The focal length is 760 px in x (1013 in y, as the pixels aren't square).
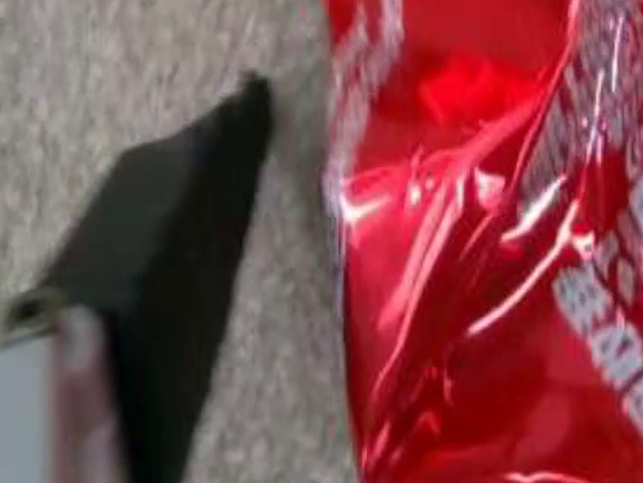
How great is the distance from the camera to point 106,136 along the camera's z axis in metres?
0.128

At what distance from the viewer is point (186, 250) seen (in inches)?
3.62

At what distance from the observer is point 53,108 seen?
0.419ft

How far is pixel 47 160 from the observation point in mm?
128

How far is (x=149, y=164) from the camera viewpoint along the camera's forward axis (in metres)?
0.100

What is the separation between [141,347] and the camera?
0.264 ft

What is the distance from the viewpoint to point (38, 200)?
12.8cm

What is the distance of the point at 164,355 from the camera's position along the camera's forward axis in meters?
0.087

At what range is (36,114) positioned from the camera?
0.419 feet
